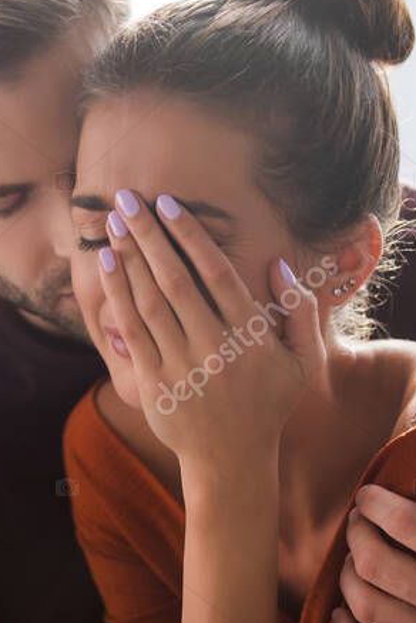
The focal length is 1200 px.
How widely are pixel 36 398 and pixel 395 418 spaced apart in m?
0.30

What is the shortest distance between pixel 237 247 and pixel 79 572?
1.11 feet

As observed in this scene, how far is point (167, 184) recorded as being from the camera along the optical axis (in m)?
0.69

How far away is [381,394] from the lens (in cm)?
78

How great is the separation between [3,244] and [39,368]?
0.37ft

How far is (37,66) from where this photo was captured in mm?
802

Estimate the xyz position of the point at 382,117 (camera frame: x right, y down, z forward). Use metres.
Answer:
(0.11, -0.12, 0.75)

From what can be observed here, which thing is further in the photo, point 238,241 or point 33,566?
point 33,566

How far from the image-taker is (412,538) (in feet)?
2.13

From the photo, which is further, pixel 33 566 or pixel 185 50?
pixel 33 566

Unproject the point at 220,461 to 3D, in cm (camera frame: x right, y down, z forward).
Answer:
(1, 9, 68)

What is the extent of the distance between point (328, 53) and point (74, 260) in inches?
7.8

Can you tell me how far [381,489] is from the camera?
0.67 meters

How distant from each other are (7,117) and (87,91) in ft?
0.23

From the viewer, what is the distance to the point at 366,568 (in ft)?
2.16

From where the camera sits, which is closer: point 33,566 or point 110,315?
point 110,315

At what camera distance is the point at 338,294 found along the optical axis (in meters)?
0.77

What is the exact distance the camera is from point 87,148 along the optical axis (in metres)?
0.73

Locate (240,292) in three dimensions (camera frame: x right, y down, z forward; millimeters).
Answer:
(18, -10, 664)

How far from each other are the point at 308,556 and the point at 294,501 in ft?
0.12

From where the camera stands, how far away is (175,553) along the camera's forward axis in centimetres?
80
